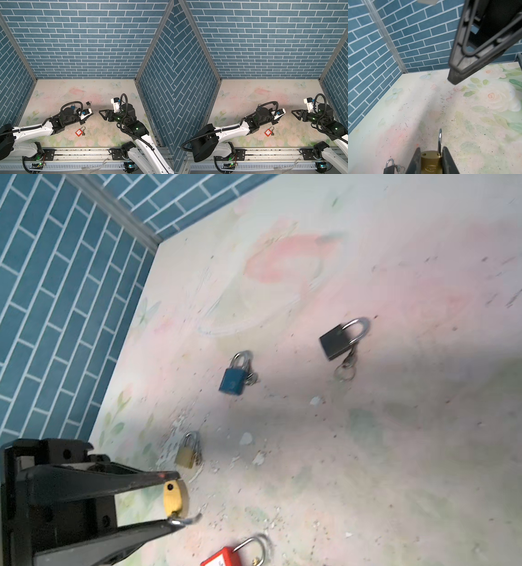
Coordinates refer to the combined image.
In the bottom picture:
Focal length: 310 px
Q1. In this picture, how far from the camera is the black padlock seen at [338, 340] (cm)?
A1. 37.4

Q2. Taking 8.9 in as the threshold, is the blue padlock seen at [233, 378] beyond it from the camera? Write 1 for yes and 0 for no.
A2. 1

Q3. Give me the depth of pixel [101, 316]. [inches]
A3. 30.7

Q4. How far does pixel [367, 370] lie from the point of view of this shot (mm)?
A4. 351

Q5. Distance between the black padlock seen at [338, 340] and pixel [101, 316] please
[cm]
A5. 66.1

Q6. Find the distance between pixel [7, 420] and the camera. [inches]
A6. 23.2

